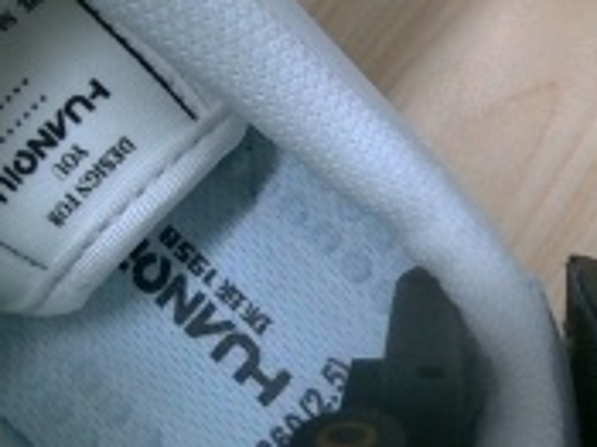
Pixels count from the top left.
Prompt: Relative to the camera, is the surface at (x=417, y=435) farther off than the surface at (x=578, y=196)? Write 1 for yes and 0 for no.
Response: 0

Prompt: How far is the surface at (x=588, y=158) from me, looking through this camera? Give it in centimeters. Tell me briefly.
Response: Around 16.9 cm.

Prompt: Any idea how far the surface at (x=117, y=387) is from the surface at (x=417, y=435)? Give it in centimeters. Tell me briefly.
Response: 10.1 cm or so.

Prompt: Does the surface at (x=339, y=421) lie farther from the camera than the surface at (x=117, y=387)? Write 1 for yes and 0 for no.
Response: 0

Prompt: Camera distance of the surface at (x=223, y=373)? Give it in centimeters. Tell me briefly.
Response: It's 16.0 cm away.

